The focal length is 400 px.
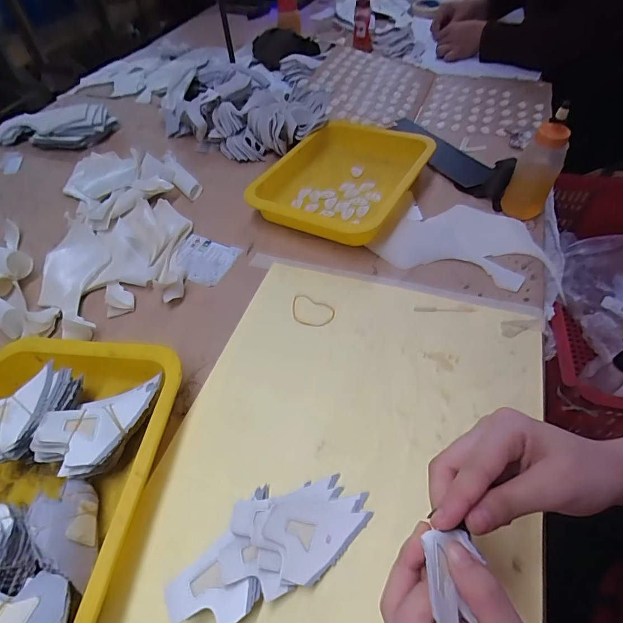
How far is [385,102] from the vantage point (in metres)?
0.804

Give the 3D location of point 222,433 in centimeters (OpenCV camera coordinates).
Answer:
(-8.1, 11.1, 36.3)

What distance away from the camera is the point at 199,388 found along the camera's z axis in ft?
1.313

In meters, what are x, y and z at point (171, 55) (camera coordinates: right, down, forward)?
(-0.346, -0.633, 0.985)

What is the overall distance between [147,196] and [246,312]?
0.265 meters

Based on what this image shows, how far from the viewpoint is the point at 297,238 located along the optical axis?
52.9 centimetres

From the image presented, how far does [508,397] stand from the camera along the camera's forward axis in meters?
0.373

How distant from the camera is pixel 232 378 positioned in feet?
1.308

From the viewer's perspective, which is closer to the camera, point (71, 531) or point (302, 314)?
point (71, 531)

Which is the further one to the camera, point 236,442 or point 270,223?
point 270,223

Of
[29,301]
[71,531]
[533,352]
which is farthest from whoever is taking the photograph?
[29,301]

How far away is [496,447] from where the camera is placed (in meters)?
0.235

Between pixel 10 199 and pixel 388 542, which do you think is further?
pixel 10 199

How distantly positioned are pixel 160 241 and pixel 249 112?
0.281 meters

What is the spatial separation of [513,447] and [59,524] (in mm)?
315

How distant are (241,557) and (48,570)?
13.2 cm

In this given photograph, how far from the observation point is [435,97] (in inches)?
33.56

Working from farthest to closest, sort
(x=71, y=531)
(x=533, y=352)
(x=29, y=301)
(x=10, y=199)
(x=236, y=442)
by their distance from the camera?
1. (x=10, y=199)
2. (x=29, y=301)
3. (x=533, y=352)
4. (x=236, y=442)
5. (x=71, y=531)

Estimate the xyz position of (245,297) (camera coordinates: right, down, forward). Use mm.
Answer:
(-78, -17, 475)

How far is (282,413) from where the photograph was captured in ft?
1.232

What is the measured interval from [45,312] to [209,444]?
0.874 ft

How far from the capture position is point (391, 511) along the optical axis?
324 mm

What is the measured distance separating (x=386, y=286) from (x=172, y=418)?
0.271 m
